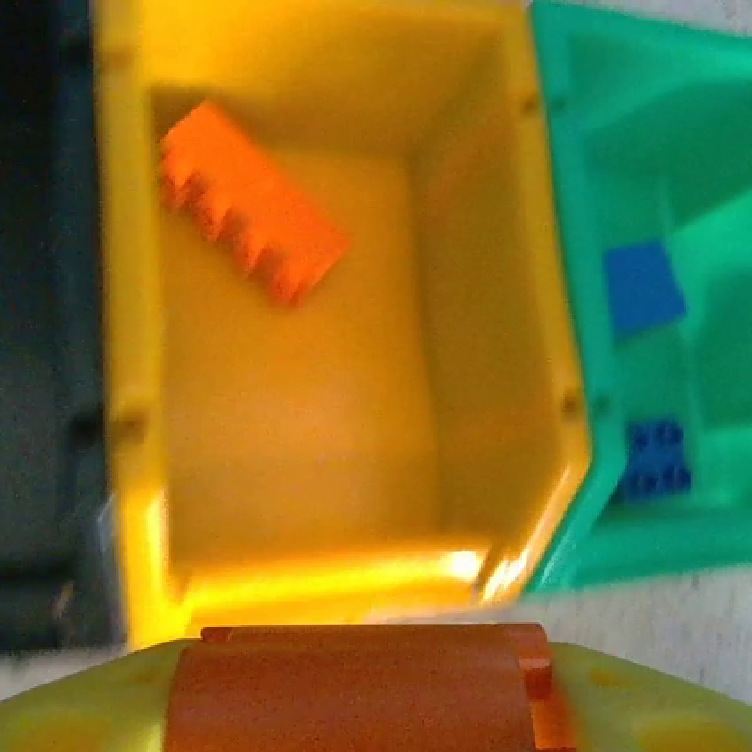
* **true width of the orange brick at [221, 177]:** 3.3 centimetres
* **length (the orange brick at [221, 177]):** 6.4 centimetres
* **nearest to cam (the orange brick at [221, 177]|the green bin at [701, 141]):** the orange brick
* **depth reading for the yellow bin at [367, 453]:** 24.8 centimetres
